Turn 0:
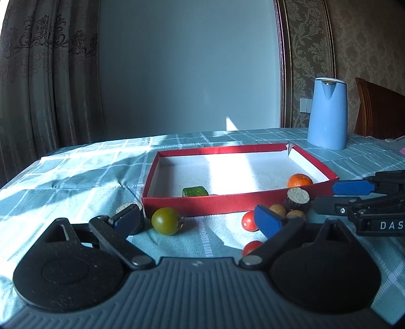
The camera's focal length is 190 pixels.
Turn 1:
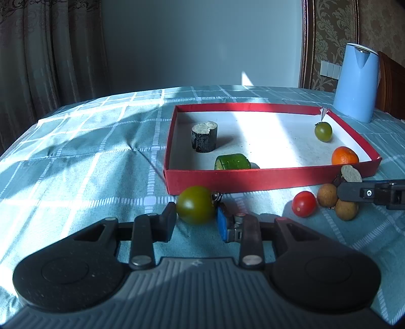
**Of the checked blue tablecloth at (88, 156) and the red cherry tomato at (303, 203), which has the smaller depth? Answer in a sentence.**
When the checked blue tablecloth at (88, 156) and the red cherry tomato at (303, 203) are compared by distance to the camera, the closer is the red cherry tomato.

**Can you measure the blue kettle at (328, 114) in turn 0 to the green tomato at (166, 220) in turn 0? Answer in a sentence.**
The 3D distance between the blue kettle at (328, 114) in turn 0 and the green tomato at (166, 220) in turn 0 comes to 56.6 cm.

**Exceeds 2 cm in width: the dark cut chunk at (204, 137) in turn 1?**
yes

